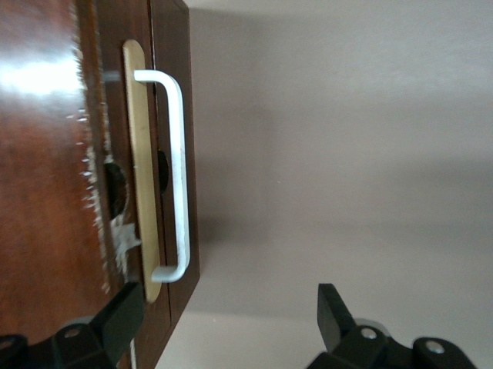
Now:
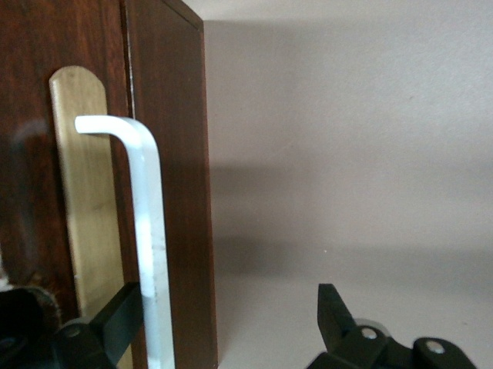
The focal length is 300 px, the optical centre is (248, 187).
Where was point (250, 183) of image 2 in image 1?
[225, 133]
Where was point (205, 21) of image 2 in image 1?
[190, 8]
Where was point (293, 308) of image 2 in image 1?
[256, 226]
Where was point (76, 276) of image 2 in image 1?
[135, 167]
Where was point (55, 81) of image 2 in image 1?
[125, 48]
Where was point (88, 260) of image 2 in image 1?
[140, 160]
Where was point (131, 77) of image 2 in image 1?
[153, 48]
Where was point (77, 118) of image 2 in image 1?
[135, 71]
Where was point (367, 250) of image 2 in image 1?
[307, 180]
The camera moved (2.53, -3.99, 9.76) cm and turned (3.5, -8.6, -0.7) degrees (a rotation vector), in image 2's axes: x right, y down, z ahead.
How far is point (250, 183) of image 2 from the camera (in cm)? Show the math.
In image 1: (225, 133)
Lens distortion: small
Corrected for the turn = (225, 133) rotated by (-3.5, 8.6, 0.7) degrees = (271, 152)
Shift in y = 152 − 183 = -31 px
Pixels from centre = 152 − 187 = -35 px
Depth = (focal length × move down − pixels from centre × move ahead) / shift = (300 × (-3.99) − (-35) × 9.76) / (-31) = (-1197 − (-341.6)) / (-31) = -855.4 / (-31) = 27.6 cm
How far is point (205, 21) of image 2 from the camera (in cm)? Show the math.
In image 1: (190, 8)
Lens distortion: small
Corrected for the turn = (190, 8) rotated by (-3.5, 8.6, 0.7) degrees = (239, 34)
Shift in x = 239 − 205 = 34 px
Pixels from centre = 239 − 248 = -9 px
Depth = (focal length × move right − pixels from centre × move ahead) / shift = (300 × 2.53 − (-9) × 9.76) / 34 = (759 − (-87.84)) / 34 = 846.84 / 34 = 24.9 cm
